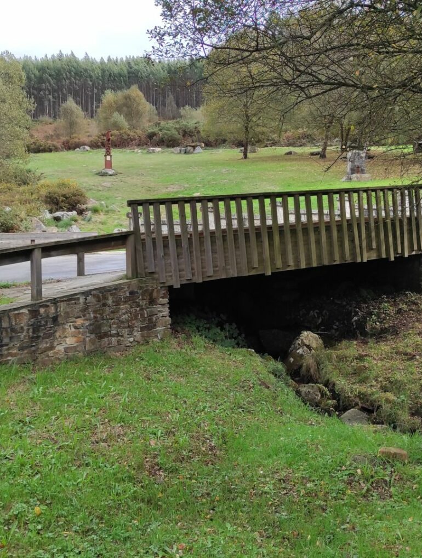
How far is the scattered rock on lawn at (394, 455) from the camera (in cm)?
516.0
